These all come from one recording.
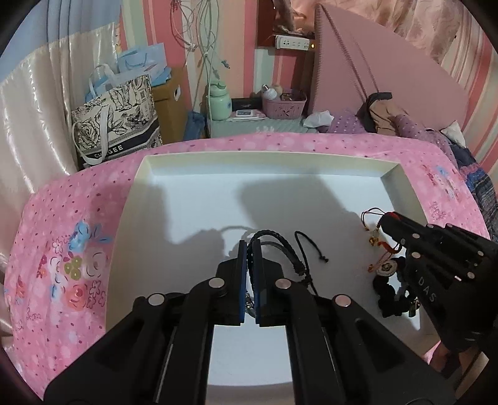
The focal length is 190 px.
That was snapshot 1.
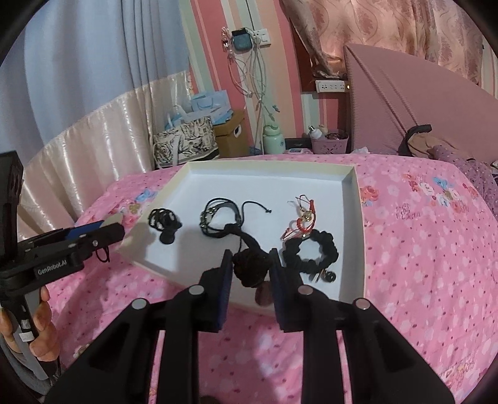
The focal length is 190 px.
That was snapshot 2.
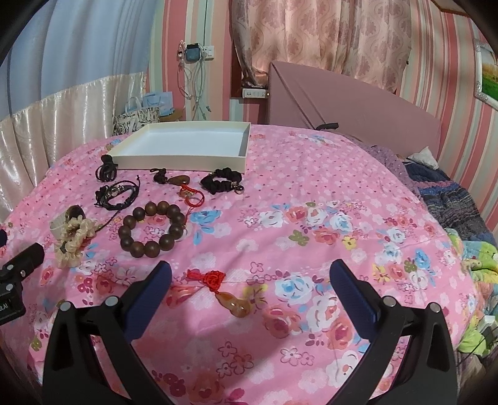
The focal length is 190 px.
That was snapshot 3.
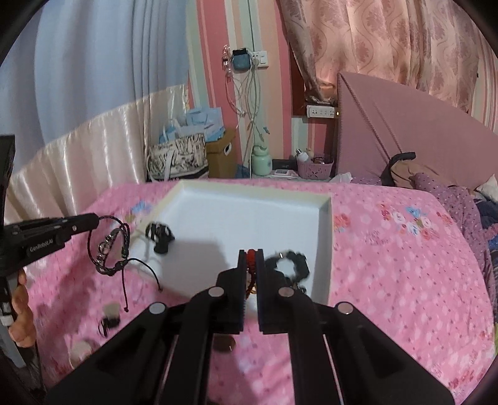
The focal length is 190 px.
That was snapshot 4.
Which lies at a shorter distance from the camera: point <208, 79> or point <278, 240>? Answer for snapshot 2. point <278, 240>
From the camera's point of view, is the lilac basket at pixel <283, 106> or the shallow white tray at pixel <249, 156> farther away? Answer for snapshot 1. the lilac basket
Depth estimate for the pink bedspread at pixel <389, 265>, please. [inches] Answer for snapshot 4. 9 in
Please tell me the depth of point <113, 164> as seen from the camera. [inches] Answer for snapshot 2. 20 in
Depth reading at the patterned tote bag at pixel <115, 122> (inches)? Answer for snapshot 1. 14 in
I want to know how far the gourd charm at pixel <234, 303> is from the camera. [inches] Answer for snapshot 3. 6 in
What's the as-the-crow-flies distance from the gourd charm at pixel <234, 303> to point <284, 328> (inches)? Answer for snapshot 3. 2 in
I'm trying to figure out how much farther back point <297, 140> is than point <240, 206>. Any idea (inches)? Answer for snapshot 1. 2 in
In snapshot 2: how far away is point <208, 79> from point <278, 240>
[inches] 38 in
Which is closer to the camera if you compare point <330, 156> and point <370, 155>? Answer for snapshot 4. point <370, 155>
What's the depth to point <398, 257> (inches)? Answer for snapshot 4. 9 in
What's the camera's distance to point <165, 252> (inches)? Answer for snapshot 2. 10 in
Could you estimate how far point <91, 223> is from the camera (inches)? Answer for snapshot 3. 8 in
